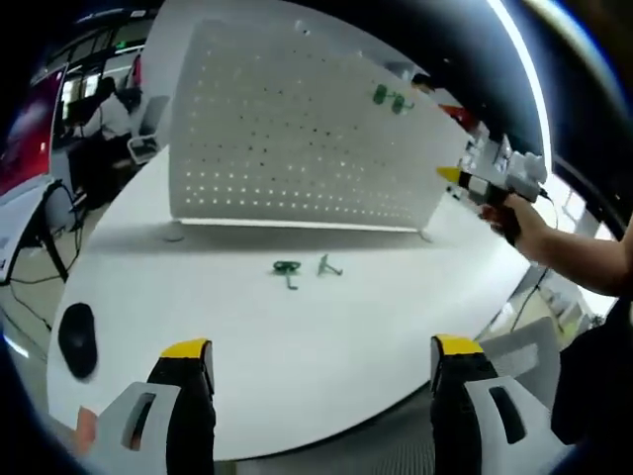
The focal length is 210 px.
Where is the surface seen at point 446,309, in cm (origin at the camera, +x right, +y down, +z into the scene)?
(26.5, 13.9, 36.6)

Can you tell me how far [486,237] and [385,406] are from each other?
1.259 meters

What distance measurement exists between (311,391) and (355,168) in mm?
394

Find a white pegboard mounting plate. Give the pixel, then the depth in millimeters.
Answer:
(297, 140), 331 millimeters

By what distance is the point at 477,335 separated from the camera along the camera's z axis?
31.8cm

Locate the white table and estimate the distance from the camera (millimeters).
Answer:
(297,336), 245 millimeters

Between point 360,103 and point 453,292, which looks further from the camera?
point 453,292

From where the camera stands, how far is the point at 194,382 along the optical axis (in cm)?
6.0

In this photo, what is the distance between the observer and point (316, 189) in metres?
0.409

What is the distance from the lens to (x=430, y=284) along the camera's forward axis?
1.385 ft

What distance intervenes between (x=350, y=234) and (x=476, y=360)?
43.4cm

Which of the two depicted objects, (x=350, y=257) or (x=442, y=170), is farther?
(x=350, y=257)

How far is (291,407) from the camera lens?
0.168 meters

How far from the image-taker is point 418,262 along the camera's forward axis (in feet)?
1.587

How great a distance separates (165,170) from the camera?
19.69 inches

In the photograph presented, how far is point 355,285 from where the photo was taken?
354mm

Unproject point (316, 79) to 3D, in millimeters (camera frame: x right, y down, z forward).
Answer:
(-6, -264, 267)

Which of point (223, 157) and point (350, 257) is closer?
point (223, 157)

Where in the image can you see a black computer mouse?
(78, 338)

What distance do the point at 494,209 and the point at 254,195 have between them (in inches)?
16.73
